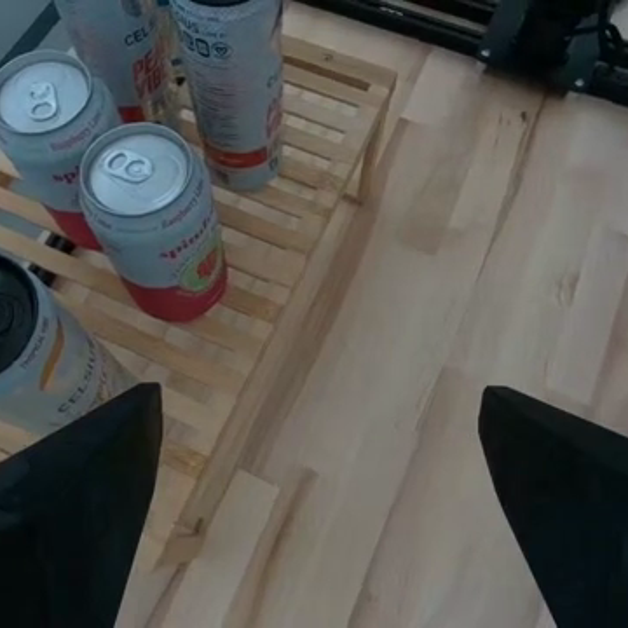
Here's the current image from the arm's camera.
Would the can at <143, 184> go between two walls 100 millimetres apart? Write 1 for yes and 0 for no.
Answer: 1
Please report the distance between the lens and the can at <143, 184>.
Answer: Looks like 26.5 centimetres.
